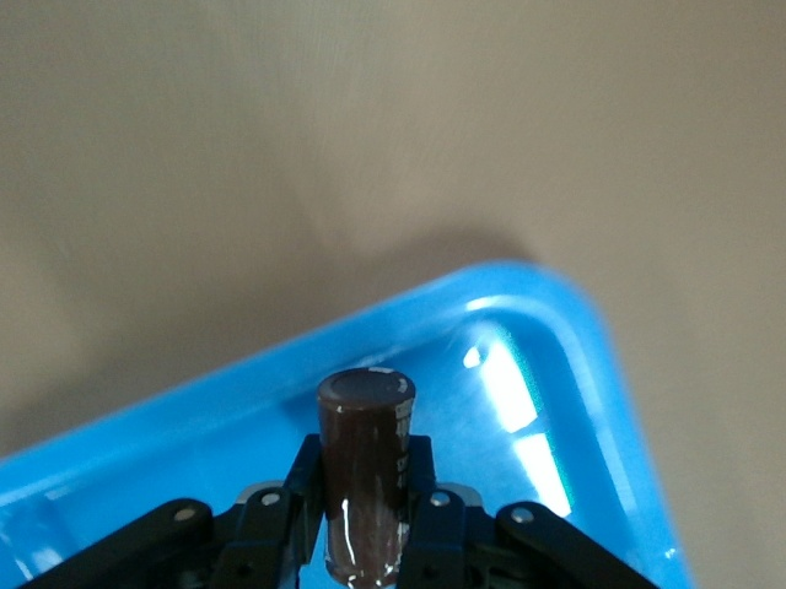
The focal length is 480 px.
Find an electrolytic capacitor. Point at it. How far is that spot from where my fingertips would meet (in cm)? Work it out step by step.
Where the fingertips would meet: pixel (367, 479), depth ≈ 16.4 cm
Electrolytic capacitor: pixel (364, 401), depth ≈ 12.9 cm
Forward = object depth - fingertip depth = 12.9 - 16.4 = -3.5 cm
Right of the fingertips ≈ 0.1 cm
Down from the fingertips ≈ -3.5 cm
Straight-line distance = √(forward² + right² + down²) = √((-3.5)² + 0.1² + (-3.5)²) = 5.0 cm
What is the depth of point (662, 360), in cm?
18.3
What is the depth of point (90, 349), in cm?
17.7
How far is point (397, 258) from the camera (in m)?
0.174
